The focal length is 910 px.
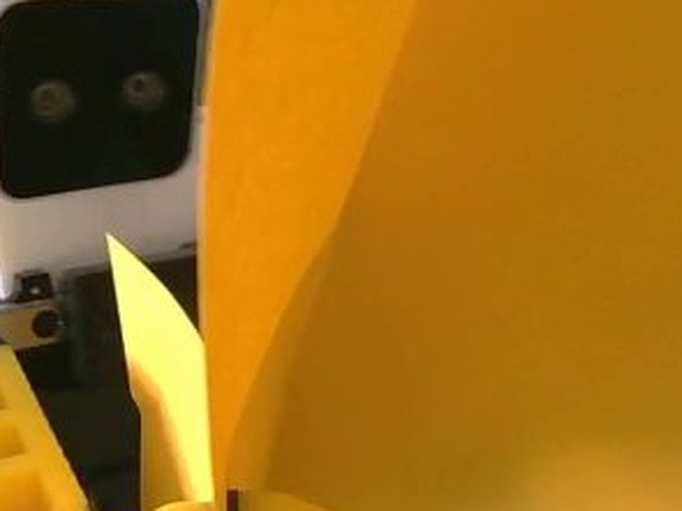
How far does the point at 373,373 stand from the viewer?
0.145 metres

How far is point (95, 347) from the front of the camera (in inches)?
7.38

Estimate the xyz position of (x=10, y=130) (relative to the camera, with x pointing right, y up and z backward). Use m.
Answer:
(-0.063, 0.024, -0.164)

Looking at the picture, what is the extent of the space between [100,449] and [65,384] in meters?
0.017

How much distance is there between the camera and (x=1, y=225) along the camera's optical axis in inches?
6.90

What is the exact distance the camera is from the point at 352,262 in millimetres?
141

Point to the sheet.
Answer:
[632,107]

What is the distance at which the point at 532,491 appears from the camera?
0.151 metres

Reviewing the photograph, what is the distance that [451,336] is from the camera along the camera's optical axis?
0.480ft

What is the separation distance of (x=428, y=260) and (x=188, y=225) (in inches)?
2.90

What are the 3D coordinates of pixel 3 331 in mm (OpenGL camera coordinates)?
(-70, -16, -181)

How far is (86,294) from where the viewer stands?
185mm

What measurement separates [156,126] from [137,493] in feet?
0.256

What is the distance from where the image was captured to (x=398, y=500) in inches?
5.79
